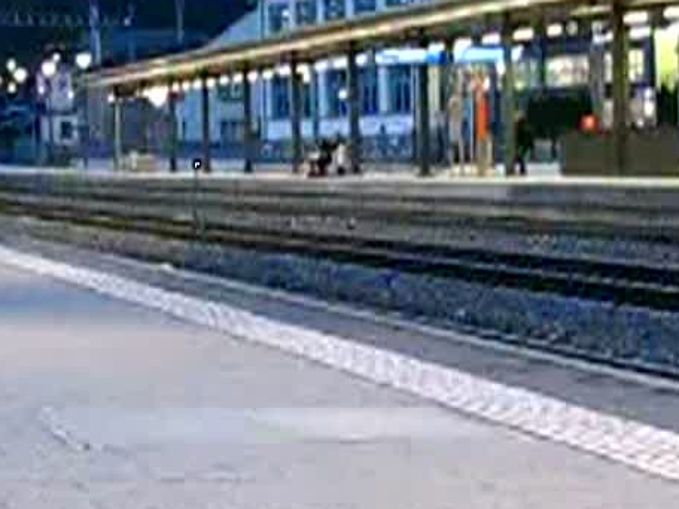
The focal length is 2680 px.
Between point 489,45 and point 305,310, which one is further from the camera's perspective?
point 489,45

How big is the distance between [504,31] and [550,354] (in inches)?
1671

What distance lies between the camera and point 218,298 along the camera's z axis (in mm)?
26934

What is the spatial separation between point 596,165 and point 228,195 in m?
14.6

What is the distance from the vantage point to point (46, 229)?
49700mm

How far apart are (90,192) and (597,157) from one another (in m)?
24.4

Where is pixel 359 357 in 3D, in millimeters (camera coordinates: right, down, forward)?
(142, 732, 18996)

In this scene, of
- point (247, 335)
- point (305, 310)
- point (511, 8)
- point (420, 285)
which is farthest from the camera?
point (511, 8)

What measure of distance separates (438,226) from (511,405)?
103 ft

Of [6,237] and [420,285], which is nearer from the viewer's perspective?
[420,285]

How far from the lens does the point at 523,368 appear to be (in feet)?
60.3

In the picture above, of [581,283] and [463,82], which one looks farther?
[463,82]

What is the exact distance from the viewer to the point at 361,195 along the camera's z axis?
62.7m

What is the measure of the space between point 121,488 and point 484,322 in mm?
13136

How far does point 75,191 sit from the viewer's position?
79468 mm

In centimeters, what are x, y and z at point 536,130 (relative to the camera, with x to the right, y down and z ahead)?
(565, -356, 7670)

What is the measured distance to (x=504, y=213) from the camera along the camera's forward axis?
5186 cm

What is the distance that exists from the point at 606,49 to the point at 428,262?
3295cm

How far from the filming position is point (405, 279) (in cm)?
3066

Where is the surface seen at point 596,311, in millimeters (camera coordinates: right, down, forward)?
(2367, 528, 24715)

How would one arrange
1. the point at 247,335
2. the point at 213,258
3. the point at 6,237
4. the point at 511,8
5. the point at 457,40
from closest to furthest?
the point at 247,335 → the point at 213,258 → the point at 6,237 → the point at 511,8 → the point at 457,40

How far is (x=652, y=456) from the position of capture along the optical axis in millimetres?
12777

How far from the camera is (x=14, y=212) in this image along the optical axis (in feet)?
202
